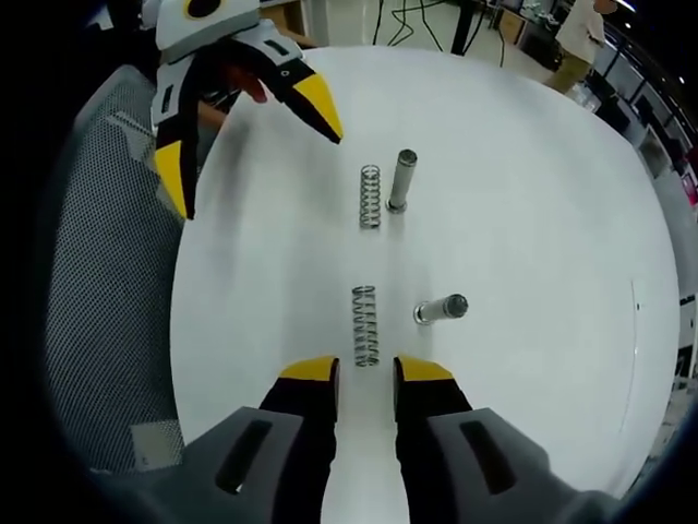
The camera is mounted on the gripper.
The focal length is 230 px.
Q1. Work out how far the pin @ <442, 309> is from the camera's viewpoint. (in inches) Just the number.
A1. 4.1

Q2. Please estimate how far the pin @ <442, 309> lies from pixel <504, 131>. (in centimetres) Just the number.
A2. 25.9

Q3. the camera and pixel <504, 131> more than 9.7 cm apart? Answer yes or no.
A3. Yes.

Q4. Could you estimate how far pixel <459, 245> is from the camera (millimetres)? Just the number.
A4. 169

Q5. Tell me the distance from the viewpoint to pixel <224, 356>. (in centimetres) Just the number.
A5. 14.4

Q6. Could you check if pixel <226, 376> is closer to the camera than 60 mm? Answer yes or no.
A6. No.

